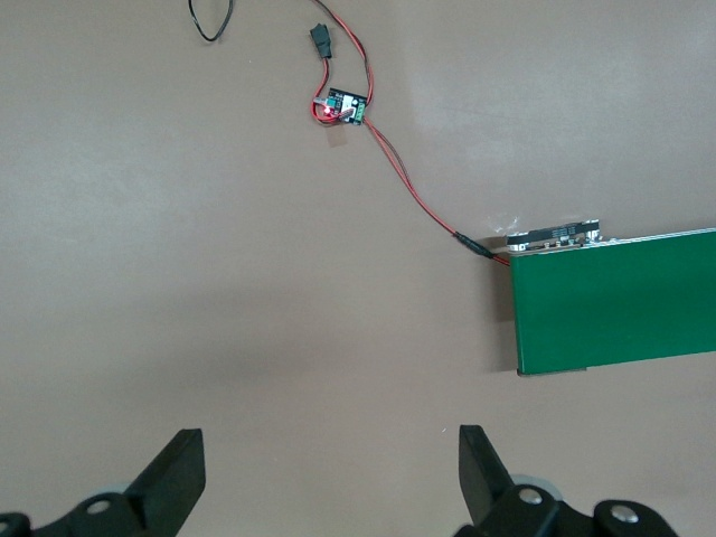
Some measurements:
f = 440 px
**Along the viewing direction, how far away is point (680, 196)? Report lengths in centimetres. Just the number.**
56.0

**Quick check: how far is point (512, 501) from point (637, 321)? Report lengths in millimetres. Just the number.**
507

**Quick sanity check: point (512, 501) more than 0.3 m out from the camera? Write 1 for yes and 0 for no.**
0

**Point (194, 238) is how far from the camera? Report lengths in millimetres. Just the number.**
586

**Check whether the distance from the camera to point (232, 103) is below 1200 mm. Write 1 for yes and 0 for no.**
1

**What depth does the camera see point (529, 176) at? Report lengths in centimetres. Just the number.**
56.1

